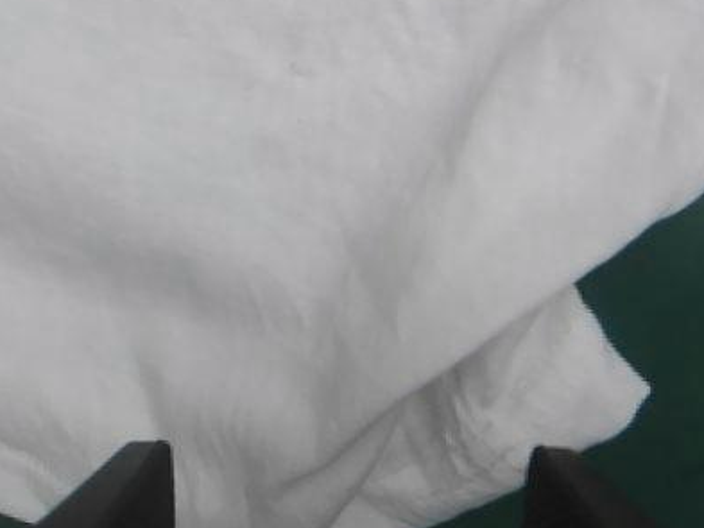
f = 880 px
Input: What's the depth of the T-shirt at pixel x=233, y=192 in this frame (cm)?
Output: 17.7 cm.
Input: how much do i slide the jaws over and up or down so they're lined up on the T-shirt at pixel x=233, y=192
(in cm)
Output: Left: 2.2 cm; up: 2.6 cm.
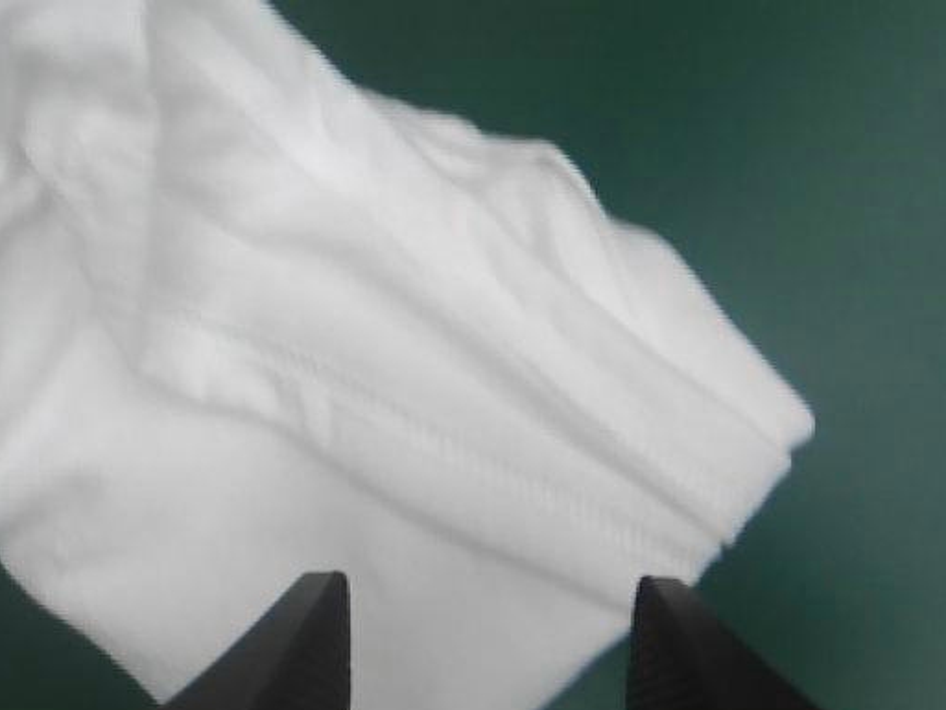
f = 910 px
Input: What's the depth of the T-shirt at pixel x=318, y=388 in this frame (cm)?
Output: 21.8 cm.
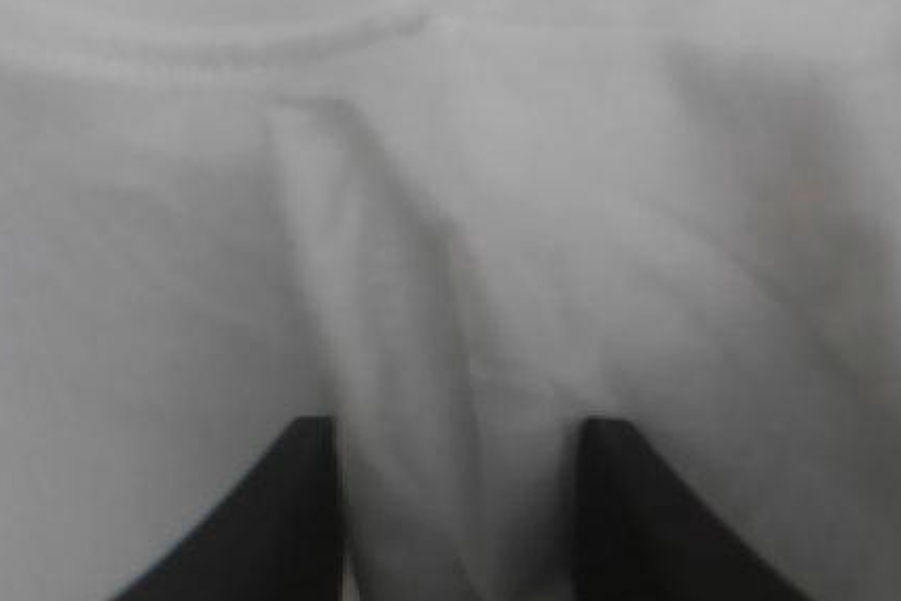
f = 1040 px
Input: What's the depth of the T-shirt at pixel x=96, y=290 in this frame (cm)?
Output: 13.3 cm.
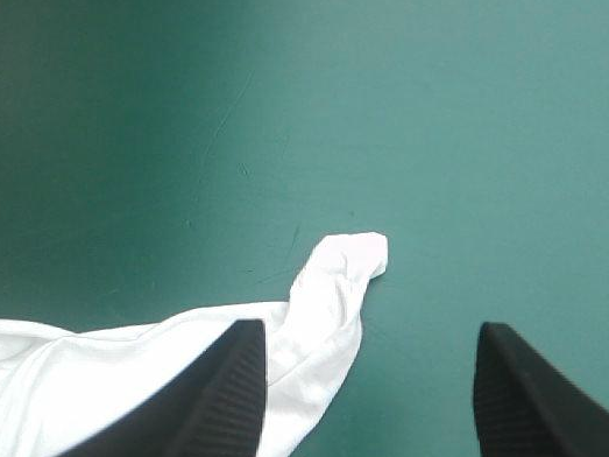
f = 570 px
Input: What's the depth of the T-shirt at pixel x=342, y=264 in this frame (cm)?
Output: 35.3 cm.
